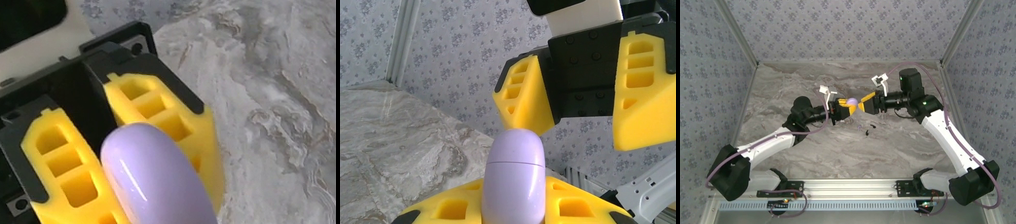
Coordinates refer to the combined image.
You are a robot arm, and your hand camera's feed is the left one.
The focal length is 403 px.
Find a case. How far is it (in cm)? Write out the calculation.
Pixel: (158, 198)
Endpoints: (128, 218), (199, 179)
Span in pixels = √((199 − 128)² + (218 − 179)²) = 81 px
Physical span ≈ 2.2 cm
Distance from the camera = focal length × physical span ÷ span in pixels = 403 × 2.2 ÷ 81 = 10.9 cm
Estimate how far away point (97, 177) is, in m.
0.127
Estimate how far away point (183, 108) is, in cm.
14.1
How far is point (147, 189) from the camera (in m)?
0.106
